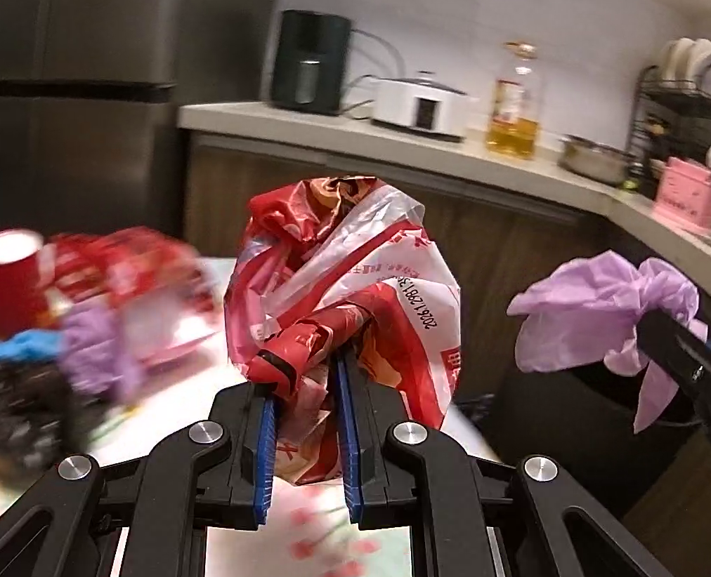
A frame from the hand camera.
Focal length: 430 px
Question: Can you tell how far the point at <231, 255> is from the camera?
a: 99.1cm b: 45.8cm c: 67.4cm d: 145.7cm
Answer: a

Question: Could you figure out which of the point at <43, 264> and the point at <457, 483> is farther away?
a: the point at <43, 264> b: the point at <457, 483>
Answer: a

Question: Depth of the point at <101, 319> from the viewer?
a: 50.7cm b: 100.9cm c: 200.9cm d: 25.5cm
Answer: d

